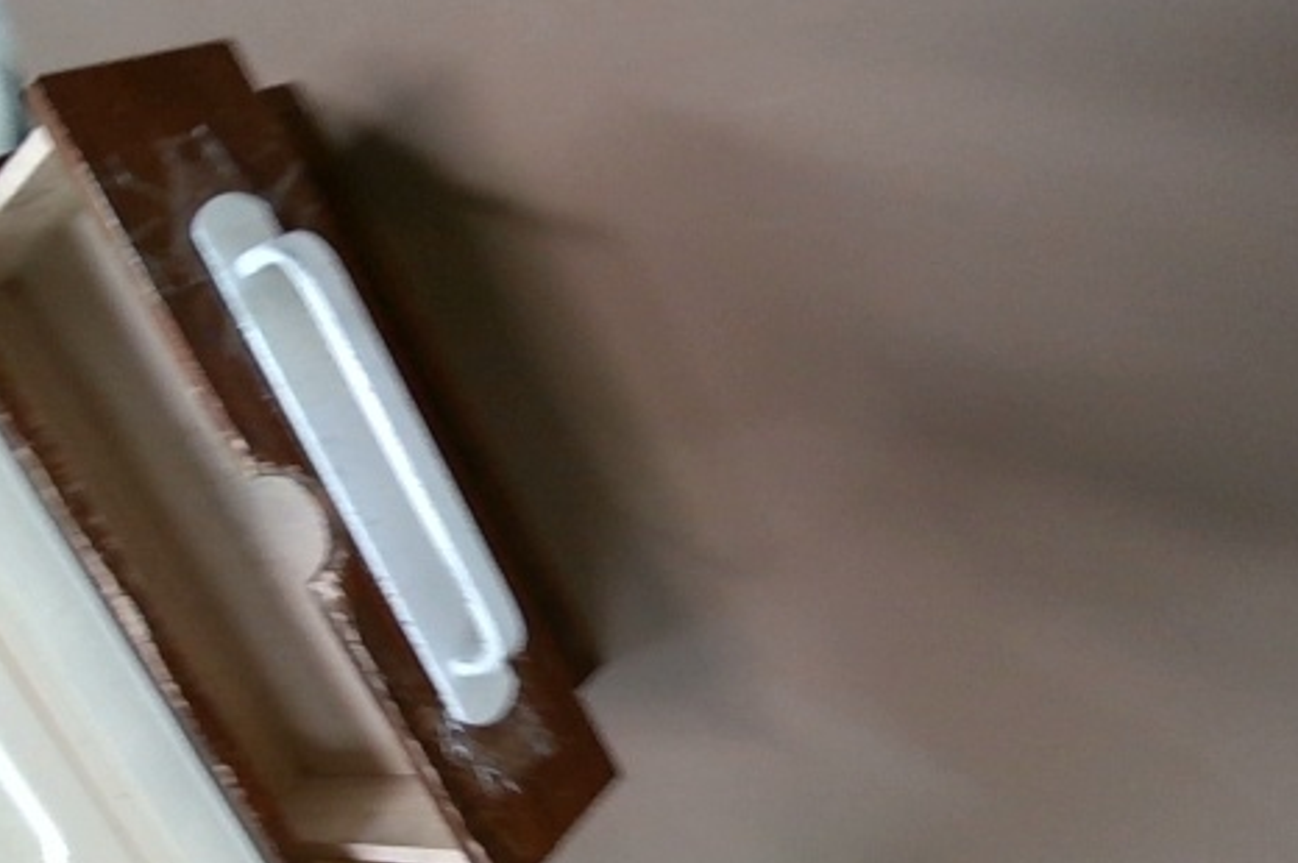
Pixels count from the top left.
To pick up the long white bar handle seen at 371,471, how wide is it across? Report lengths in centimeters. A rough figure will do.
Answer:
Around 4 cm
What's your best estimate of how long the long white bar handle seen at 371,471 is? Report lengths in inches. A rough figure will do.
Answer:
Around 8 in
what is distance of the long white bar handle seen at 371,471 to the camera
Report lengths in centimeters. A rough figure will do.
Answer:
Around 38 cm
